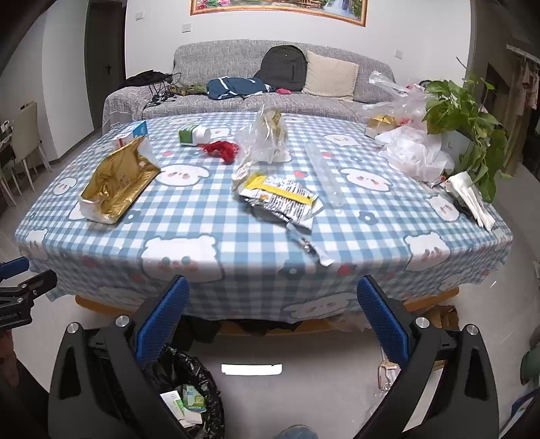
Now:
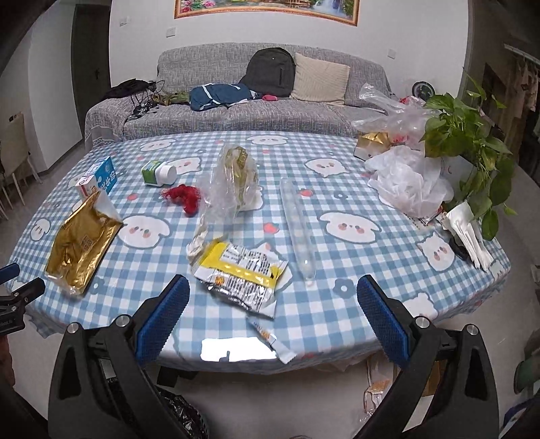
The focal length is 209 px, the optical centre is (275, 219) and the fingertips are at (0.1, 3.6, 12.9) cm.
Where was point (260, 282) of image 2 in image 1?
[299, 200]
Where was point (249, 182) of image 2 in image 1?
[282, 138]
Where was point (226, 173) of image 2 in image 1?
[265, 125]
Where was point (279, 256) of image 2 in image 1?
[310, 191]
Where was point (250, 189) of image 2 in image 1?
[282, 144]
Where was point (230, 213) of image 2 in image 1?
[269, 154]
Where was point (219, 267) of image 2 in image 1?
[263, 187]
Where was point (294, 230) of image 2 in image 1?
[321, 176]
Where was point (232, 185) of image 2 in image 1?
[270, 133]
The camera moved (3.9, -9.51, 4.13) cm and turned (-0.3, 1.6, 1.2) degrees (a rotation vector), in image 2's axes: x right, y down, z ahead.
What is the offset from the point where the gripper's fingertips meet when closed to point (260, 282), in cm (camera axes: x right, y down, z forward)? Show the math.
In image 1: (299, 200)
Lens distortion: small
With the camera's turn undone = (299, 200) rotated by (0.3, -1.6, -1.2) degrees = (293, 199)
Shift in y = 199 - 282 = -83 px
Pixels from centre = 199 - 219 = -20 px
Depth = (focal length * move down - pixels from centre * move ahead) / shift = (209 * (-9.51) - (-20) * 4.13) / (-83) = (-1987.59 - (-82.6)) / (-83) = -1904.99 / (-83) = 23.0 cm
Right of the camera ≈ -1.7 cm
Down from the camera ≈ 7.1 cm
From the fingertips = (right, down, depth) - fingertips = (-1.7, 7.1, 23.0) - (0.1, 3.6, 12.9) = (-1.8, 3.5, 10.1) cm
Between the fingers? no
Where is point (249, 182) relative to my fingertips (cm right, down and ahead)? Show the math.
In image 1: (282, 138)
Lens distortion: too large to triangulate
Depth ≈ 31.4 cm
Right of the camera = (x - centre x) * depth / focal length = (249 - 275) * 31.4 / 209 = -3.9 cm
Down from the camera = (y - centre y) * depth / focal length = (182 - 219) * 31.4 / 209 = -5.6 cm
From the fingertips = (right, down, depth) - fingertips = (-3.9, -5.6, 31.4) - (0.1, 3.6, 12.9) = (-4.0, -9.2, 18.5) cm
Between the fingers? no
